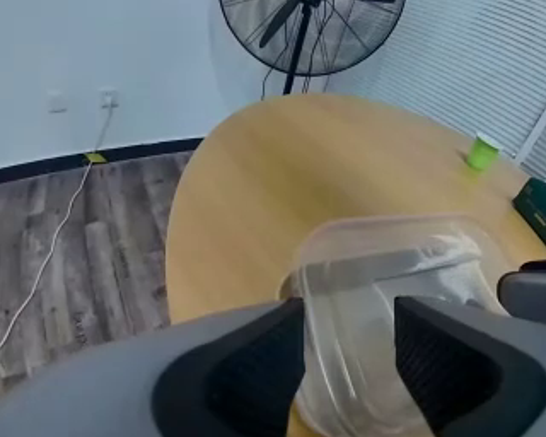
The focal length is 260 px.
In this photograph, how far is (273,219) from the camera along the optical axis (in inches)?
10.37

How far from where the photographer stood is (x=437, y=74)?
0.791 m

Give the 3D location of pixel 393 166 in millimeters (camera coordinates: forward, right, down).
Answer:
(393, 200, -85)

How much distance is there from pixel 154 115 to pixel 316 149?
4.059ft

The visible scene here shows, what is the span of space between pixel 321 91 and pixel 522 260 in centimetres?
136.7

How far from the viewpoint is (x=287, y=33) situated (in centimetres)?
95.2

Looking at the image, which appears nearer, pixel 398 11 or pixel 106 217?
pixel 398 11

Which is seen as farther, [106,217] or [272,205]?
[106,217]

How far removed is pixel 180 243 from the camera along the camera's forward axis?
226mm

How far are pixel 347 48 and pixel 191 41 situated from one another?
0.751 metres

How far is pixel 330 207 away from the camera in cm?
29.1

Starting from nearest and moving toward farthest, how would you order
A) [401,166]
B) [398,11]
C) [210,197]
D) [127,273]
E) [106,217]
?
[210,197] → [401,166] → [398,11] → [127,273] → [106,217]

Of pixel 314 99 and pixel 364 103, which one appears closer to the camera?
pixel 314 99

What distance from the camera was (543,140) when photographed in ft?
1.740

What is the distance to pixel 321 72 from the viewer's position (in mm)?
981

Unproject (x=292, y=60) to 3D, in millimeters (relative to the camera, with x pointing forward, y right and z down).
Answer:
(1025, 59, -698)

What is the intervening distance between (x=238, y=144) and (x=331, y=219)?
0.556 ft

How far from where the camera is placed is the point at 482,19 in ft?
1.830

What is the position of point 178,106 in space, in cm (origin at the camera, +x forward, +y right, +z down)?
(132.7, -53.0, -57.7)

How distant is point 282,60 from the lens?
103.3 centimetres

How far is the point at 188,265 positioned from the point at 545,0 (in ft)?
3.867

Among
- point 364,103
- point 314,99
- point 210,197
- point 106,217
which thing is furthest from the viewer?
point 106,217

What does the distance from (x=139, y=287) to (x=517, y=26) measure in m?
1.657
